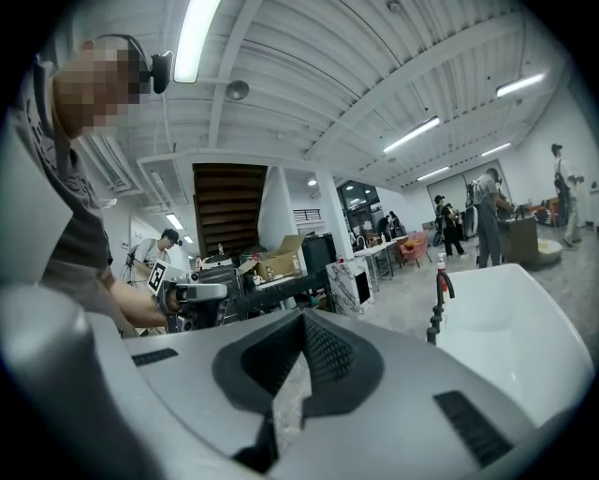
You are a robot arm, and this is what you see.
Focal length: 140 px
The spot at 187,159 has a depth from the camera of 1.50 m.
Weighing the spot at 377,119 against the spot at 203,207 for camera distance, the nearer is the spot at 377,119.
Between the spot at 236,180 and the spot at 382,156, the distance is 3.43 m.
